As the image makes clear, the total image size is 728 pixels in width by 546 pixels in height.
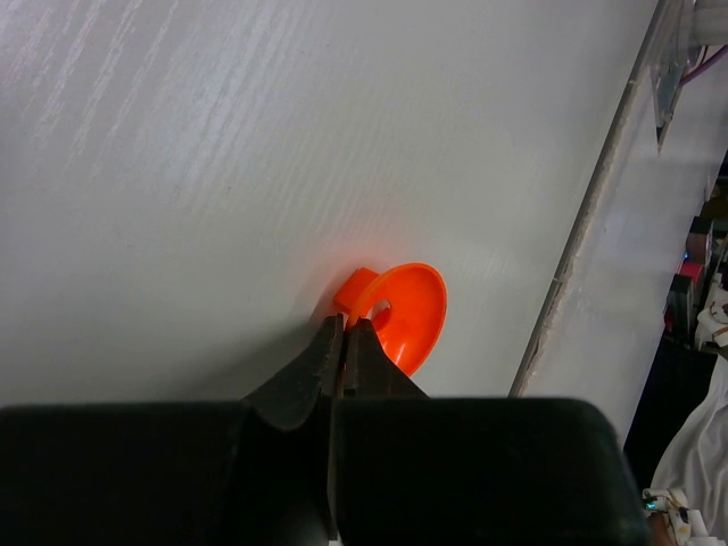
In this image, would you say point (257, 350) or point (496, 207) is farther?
point (496, 207)

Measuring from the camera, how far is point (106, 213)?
3.71 inches

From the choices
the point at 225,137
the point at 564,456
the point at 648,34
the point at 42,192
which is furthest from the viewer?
the point at 648,34

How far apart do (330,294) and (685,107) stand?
522mm

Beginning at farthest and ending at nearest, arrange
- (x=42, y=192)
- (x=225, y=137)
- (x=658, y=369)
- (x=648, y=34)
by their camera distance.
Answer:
(x=658, y=369)
(x=648, y=34)
(x=225, y=137)
(x=42, y=192)

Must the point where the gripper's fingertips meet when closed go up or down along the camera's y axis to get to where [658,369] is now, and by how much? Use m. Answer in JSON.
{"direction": "down", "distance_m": 0.171}

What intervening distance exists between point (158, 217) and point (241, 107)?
34mm

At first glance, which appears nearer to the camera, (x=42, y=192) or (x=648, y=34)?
(x=42, y=192)

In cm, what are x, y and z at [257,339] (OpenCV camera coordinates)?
(-3.3, 2.0, 13.2)

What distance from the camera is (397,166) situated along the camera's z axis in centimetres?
16.0

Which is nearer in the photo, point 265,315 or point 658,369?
point 265,315

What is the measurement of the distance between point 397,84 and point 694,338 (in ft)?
3.359

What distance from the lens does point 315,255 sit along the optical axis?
0.141 meters

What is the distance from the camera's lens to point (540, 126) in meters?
0.239

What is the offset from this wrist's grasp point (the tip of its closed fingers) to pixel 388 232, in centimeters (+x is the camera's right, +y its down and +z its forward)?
(1.4, -3.4, 1.6)

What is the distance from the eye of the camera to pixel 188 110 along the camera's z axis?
102mm

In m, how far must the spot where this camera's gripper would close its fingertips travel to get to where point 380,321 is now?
0.017

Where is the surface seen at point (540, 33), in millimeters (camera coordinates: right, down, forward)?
(84, -117, 215)

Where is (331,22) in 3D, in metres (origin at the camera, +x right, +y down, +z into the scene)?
(-0.010, -0.071, 0.124)

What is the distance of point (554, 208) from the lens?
284 mm

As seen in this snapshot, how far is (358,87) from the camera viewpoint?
137mm

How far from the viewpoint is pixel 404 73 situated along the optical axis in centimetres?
15.1

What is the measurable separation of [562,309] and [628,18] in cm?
20.4

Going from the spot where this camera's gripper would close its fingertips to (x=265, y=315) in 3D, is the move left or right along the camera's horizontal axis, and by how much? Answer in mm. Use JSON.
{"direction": "left", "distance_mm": 24}

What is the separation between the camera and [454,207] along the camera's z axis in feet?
0.637

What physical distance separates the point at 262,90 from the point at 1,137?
5.7 cm

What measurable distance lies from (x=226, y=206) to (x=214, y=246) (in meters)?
0.011
